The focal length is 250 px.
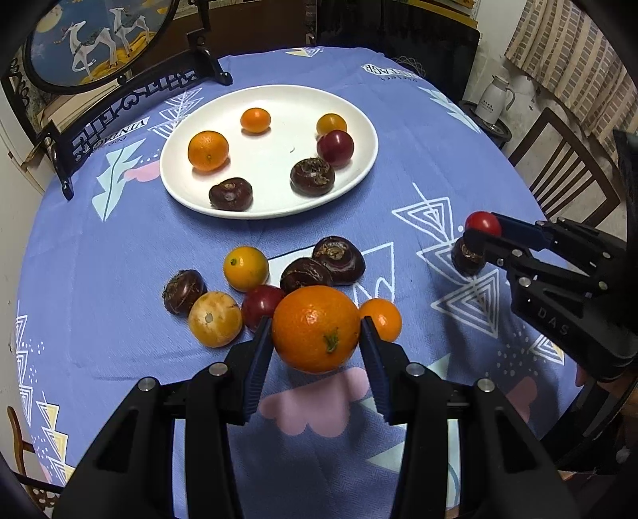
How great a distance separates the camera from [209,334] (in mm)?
159

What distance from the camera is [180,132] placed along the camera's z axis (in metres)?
0.25

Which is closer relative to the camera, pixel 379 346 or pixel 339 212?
pixel 379 346

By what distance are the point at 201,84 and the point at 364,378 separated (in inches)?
23.18

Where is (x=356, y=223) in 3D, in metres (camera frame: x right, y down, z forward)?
(0.040, -0.038, 0.236)

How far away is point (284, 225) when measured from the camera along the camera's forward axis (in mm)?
230

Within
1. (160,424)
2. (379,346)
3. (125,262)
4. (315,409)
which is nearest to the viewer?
(160,424)

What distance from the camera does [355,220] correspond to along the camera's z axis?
0.779 ft

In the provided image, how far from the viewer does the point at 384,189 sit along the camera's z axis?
0.26 metres

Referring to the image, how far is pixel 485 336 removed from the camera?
18.8 cm

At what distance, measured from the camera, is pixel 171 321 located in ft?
0.61

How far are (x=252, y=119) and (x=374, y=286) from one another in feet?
0.79

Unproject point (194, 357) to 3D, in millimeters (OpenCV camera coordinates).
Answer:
(-99, 78, 173)

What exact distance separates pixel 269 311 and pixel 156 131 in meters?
0.37

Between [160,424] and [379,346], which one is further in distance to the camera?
[379,346]

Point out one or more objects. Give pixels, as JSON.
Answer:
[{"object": "white plate", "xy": [274, 208]}, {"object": "water chestnut", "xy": [468, 255]}]

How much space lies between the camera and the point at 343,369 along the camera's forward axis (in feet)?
0.58

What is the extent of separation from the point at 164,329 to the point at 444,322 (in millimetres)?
250
